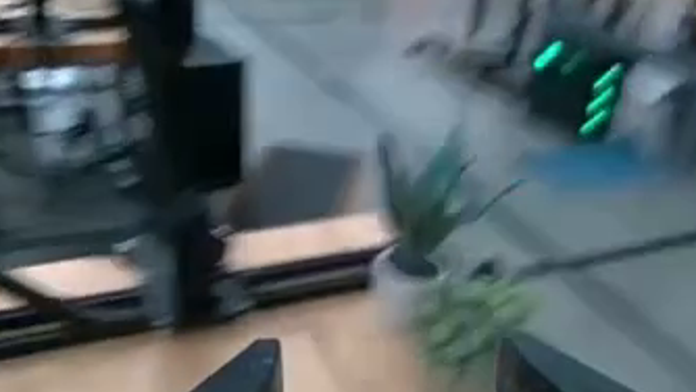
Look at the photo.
Straight-line distance, the surface at column 159, row 169 to the surface at column 284, row 205?
[A] 4 feet
[B] 1 foot
[C] 2 feet
[D] 7 feet
D
what is distance between the surface at column 478, row 109 and the surface at column 209, row 311
[A] 12 feet
[B] 7 feet
[C] 23 feet
[D] 4 feet
A
Say the depth of the surface at column 478, row 109.
[A] 7 feet
[B] 15 feet
B
From this vantage point, how far off is the surface at column 209, row 311?
3 feet.
Which sits closer to the camera, the surface at column 403, row 28 or the surface at column 561, row 234, in this frame?
[A] the surface at column 561, row 234
[B] the surface at column 403, row 28
A
What depth would a depth sensor at the camera report for the surface at column 178, row 317?
[A] 2 feet
[B] 3 feet
[C] 1 foot
[D] 4 feet
B
